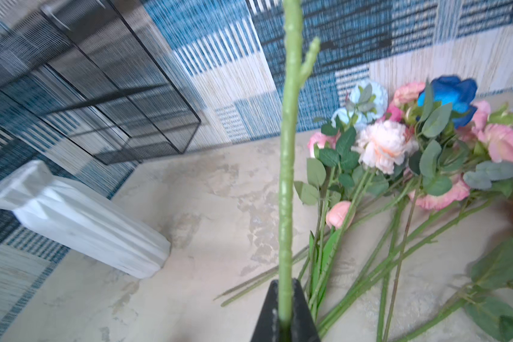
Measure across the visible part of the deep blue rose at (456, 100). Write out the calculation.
True size ~ 6.7 cm
Endpoints: (451, 75), (462, 126)
Apparent size = sqrt((462 - 451)**2 + (126 - 75)**2) = 52 px
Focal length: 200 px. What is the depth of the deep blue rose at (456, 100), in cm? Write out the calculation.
Distance = focal length * true size / apparent size = 200 * 6.7 / 52 = 25.8 cm
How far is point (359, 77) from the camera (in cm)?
44.1
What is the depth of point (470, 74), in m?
0.39
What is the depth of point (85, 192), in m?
0.31
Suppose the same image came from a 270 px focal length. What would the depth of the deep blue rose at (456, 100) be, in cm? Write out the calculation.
Distance = focal length * true size / apparent size = 270 * 6.7 / 52 = 34.8 cm
